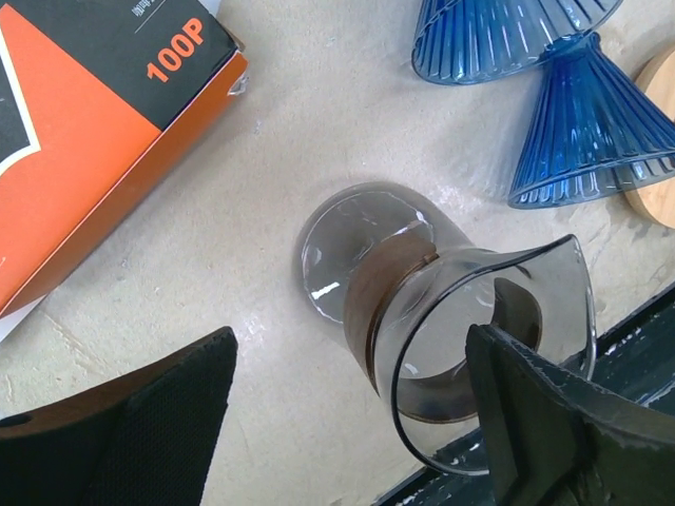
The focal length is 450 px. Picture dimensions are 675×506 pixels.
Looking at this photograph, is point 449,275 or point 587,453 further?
point 449,275

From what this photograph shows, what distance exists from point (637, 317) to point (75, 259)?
351 millimetres

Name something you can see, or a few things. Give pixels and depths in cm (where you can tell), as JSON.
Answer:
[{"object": "clear glass carafe", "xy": [437, 317]}, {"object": "orange-and-black coffee filter box", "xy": [36, 138], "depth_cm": 15.6}]

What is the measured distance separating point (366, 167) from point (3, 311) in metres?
0.163

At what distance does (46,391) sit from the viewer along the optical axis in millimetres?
231

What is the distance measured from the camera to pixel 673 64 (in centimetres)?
23.9

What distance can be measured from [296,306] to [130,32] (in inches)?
5.77

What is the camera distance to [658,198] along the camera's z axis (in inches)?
10.28

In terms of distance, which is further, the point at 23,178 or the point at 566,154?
the point at 566,154

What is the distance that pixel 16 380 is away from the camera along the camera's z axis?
0.226 m

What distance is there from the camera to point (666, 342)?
0.320 m

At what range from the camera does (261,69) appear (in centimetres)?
21.7

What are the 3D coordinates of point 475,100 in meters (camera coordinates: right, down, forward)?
(0.076, -0.084, 0.244)

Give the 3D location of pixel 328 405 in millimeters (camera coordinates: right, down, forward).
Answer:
(-5, 90, 270)

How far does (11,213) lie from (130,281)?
0.074 metres

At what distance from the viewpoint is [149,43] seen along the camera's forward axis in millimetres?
156

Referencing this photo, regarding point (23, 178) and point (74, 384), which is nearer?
point (23, 178)

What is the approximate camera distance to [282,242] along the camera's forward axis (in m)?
0.240
